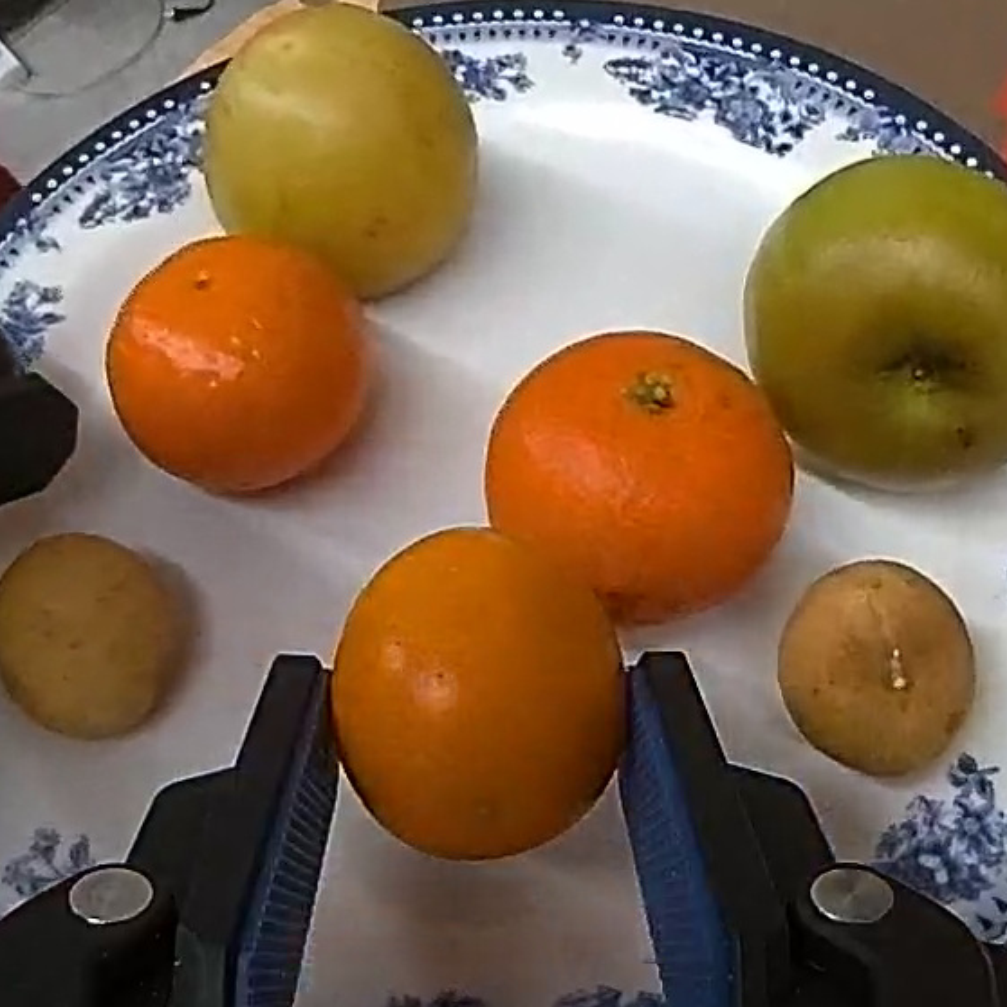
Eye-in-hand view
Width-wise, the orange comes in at 29 millimetres.
